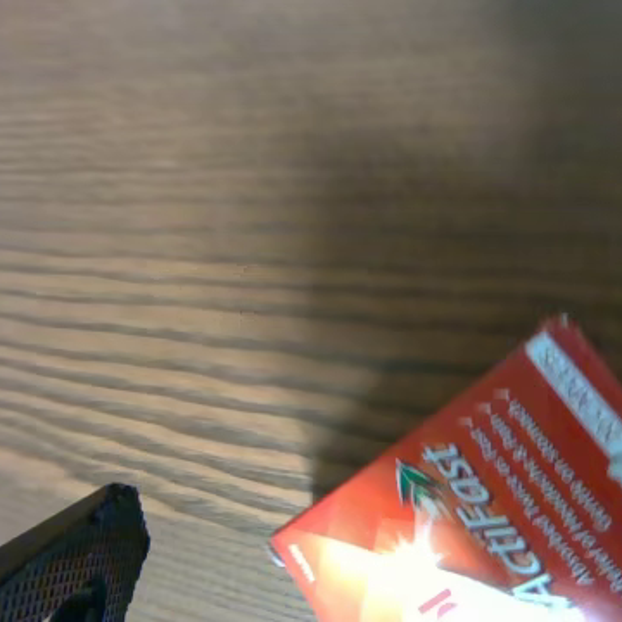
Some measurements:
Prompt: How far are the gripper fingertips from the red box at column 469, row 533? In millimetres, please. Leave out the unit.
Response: 37

